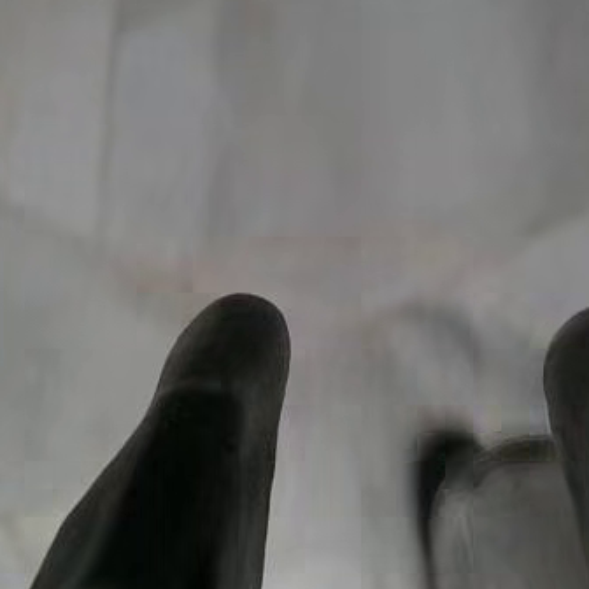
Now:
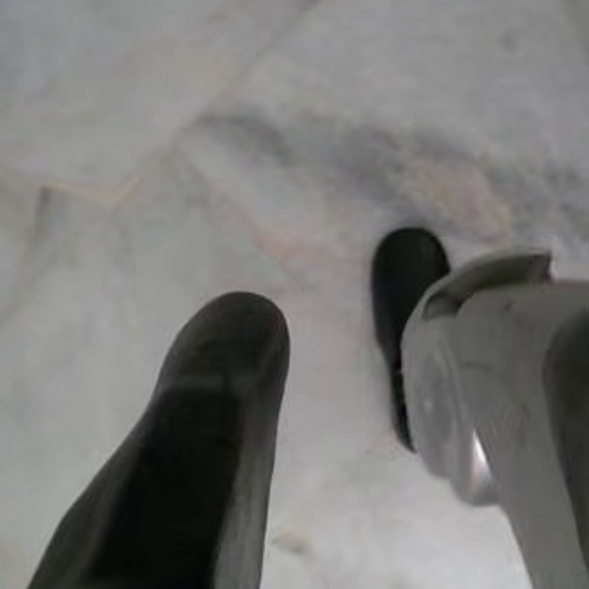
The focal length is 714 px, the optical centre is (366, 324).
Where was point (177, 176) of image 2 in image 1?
[370, 352]
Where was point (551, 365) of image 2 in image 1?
on the gripper
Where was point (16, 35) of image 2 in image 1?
[259, 186]
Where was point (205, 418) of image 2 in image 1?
on the gripper
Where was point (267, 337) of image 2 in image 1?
on the gripper
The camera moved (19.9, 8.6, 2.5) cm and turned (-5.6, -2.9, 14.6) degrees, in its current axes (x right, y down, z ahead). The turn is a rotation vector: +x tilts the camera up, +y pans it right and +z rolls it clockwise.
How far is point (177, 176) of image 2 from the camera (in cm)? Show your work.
Same point in image 1: (370, 352)
Lens distortion: small
Corrected for the turn = (370, 352) rotated by (5.6, 2.9, -14.6) degrees = (404, 276)
Parallax in x = 404 - 177 = 227 px
Pixels from centre = 404 - 366 = 38 px
Depth = (focal length * move right - pixels from centre * move ahead) / parallax = (714 * 19.9 - 38 * 2.5) / 227 = (14208.6 - 95) / 227 = 14113.6 / 227 = 62.2 cm
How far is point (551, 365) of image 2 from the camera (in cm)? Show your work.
Same point in image 1: it moves with the camera, so can't triangulate
Depth by eye: about 10.2 cm
